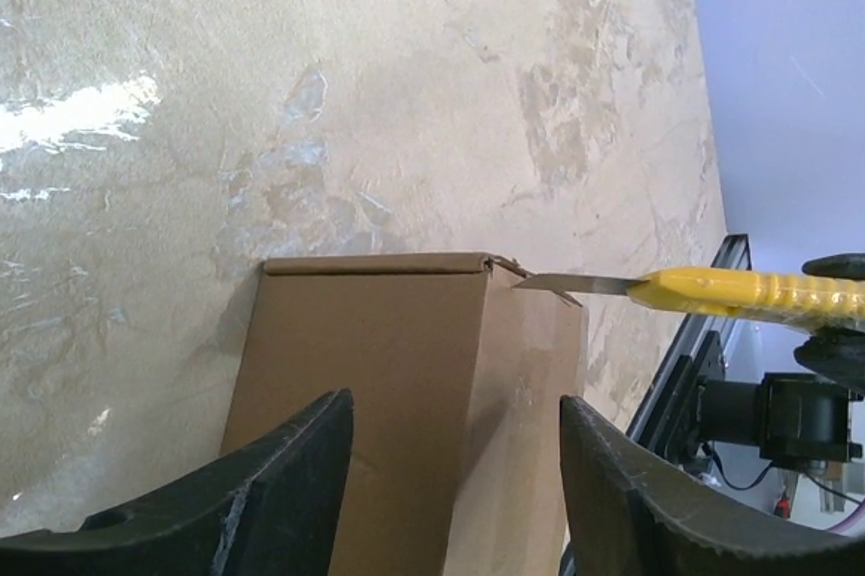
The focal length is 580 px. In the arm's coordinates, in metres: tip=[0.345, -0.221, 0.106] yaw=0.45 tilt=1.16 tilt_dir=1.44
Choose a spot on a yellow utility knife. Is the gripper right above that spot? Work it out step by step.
Yellow utility knife: pixel (806, 302)
Spot straight below the gripper: (438, 402)
Gap right in the picture ≈ 0.034 m
Gap up in the picture ≈ 0.026 m
Picture right, in the arm's axes = (cos(yaw), sin(yaw)) = (cos(0.45), sin(0.45)) = (0.900, 0.435)
Picture up, in the arm's axes = (-sin(yaw), cos(yaw)) = (-0.435, 0.900)
Move = gap right * picture right + gap up * picture up = 0.034 * (0.900, 0.435) + 0.026 * (-0.435, 0.900) = (0.019, 0.038) m
New position = tip + move = (0.345, -0.221) + (0.019, 0.038) = (0.364, -0.183) m
Distance to move = sqrt(0.019^2 + 0.038^2) = 0.042 m
Lined up (within 0.02 m)? 0.042 >= 0.02, so no
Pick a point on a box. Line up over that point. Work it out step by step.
Box: pixel (457, 363)
Spot straight below the gripper: (438, 402)
Gap right in the picture ≈ 0.004 m
Gap up in the picture ≈ 0.010 m
Picture right, in the arm's axes = (cos(yaw), sin(yaw)) = (cos(0.45), sin(0.45)) = (0.900, 0.435)
Picture up, in the arm's axes = (-sin(yaw), cos(yaw)) = (-0.435, 0.900)
Move = gap right * picture right + gap up * picture up = 0.004 * (0.900, 0.435) + 0.010 * (-0.435, 0.900) = (-0.001, 0.011) m
New position = tip + move = (0.345, -0.221) + (-0.001, 0.011) = (0.344, -0.210) m
Distance to move = sqrt((-0.001)^2 + 0.011^2) = 0.011 m
Lined up before moving (within 0.02 m)? 0.011 < 0.02, so yes
